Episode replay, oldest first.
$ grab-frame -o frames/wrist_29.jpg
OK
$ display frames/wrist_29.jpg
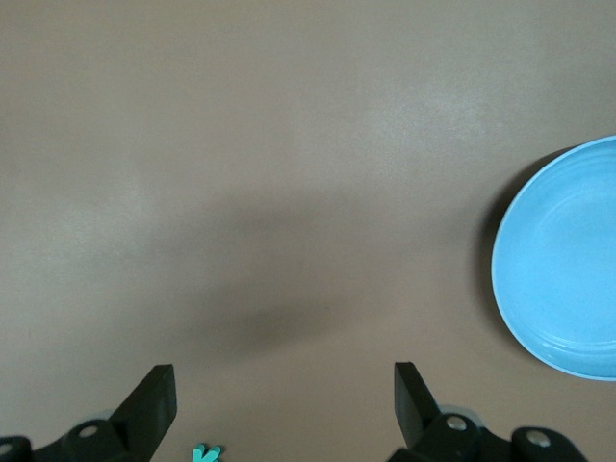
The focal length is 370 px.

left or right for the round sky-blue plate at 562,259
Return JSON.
{"value": "right"}
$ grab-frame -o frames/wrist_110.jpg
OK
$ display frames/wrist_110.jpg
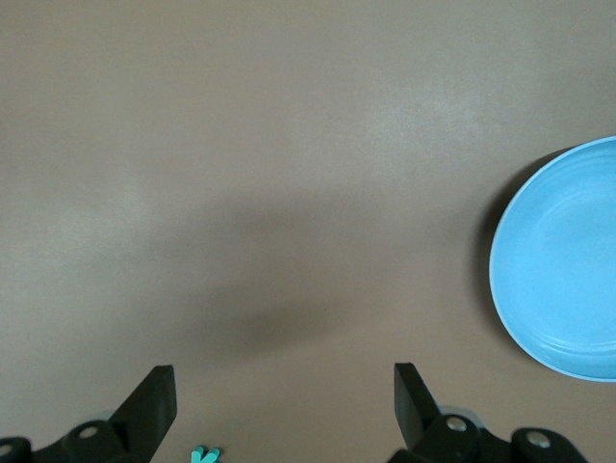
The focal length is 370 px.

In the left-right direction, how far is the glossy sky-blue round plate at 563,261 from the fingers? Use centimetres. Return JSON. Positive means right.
{"right_cm": 23}
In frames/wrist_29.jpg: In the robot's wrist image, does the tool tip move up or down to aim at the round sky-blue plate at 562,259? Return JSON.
{"value": "up"}
